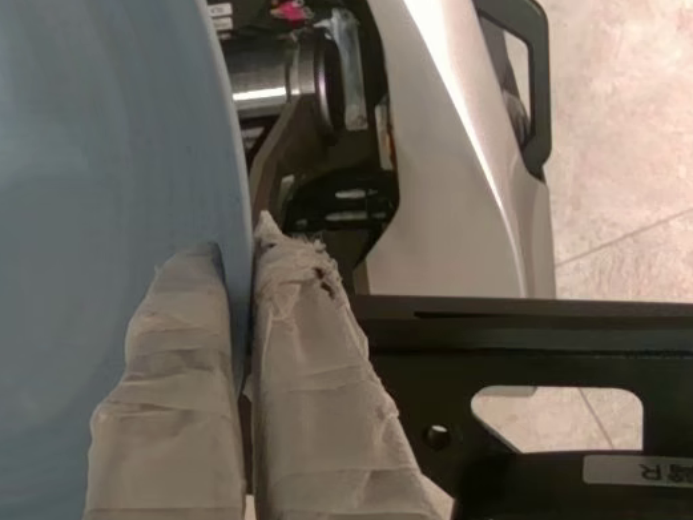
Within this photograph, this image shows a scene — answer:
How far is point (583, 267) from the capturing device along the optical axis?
1134 mm

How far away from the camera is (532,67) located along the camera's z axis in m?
0.832

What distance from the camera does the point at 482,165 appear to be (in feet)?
2.733

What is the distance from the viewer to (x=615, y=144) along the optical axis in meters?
1.065

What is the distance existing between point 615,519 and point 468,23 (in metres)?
0.683

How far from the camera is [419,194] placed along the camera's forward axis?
0.858 meters

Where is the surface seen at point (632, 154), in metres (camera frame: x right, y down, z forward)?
(0.317, -0.118, 1.068)

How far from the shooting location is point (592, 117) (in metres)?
1.059

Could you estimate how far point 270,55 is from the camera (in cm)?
88.7

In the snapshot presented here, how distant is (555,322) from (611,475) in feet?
0.114

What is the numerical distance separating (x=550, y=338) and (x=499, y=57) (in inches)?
26.70

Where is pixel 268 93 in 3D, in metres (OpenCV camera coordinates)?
(-0.083, -0.171, 0.892)

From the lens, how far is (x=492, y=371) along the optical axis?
200 millimetres

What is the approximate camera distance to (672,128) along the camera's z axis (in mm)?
1047

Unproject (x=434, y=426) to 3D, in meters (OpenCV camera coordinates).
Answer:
(0.020, 0.039, 0.208)

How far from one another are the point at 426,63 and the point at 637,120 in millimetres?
353
